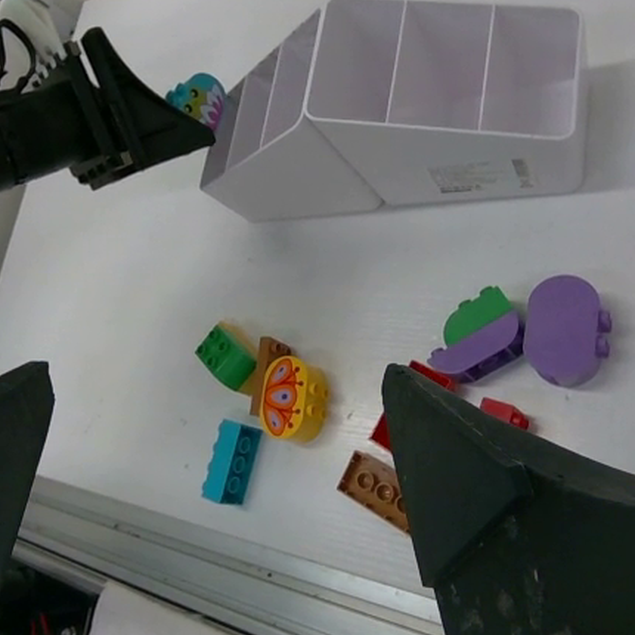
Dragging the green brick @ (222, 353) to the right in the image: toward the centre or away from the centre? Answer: Toward the centre
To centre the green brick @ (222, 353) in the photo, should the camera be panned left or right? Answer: Left
